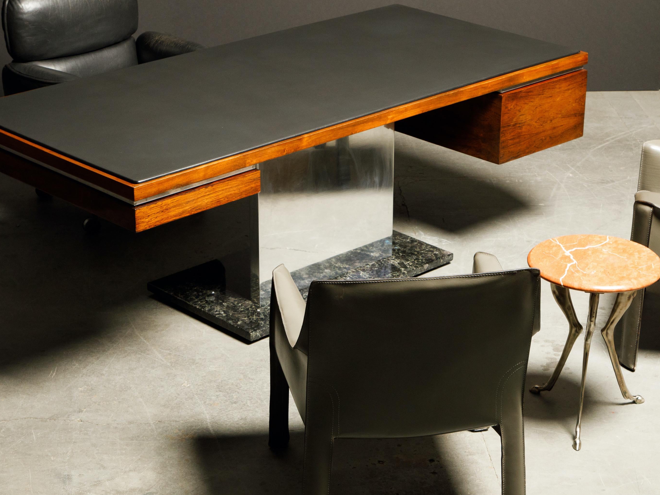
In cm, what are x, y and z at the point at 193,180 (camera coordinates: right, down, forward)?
(-38, -19, 284)

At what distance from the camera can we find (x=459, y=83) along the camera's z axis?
355 cm

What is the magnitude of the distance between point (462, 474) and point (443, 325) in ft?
2.09

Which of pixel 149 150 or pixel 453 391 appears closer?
pixel 453 391

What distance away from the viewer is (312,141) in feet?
10.3

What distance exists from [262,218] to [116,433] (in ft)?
3.04

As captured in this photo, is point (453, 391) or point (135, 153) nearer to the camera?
point (453, 391)

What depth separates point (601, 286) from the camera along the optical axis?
8.83 feet

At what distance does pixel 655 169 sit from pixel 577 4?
2.54 m

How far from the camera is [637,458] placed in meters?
2.79

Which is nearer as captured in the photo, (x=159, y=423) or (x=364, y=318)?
(x=364, y=318)

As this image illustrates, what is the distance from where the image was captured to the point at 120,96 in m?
3.42

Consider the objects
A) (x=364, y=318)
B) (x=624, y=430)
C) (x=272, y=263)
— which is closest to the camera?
(x=364, y=318)

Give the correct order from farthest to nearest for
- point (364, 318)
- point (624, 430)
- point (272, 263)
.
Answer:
point (272, 263) > point (624, 430) > point (364, 318)

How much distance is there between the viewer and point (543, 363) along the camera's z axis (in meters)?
3.27

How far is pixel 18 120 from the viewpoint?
318cm

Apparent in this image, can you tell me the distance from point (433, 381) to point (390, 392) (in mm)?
106

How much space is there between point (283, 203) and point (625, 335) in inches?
49.2

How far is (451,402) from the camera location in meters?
2.40

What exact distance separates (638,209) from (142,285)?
1.83 meters

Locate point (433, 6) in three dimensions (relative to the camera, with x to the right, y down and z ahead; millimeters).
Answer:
(603, -1405, 5806)

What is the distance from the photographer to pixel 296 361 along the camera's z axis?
8.18ft

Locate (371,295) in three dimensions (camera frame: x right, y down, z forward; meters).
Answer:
(0.09, 0.11, 2.23)
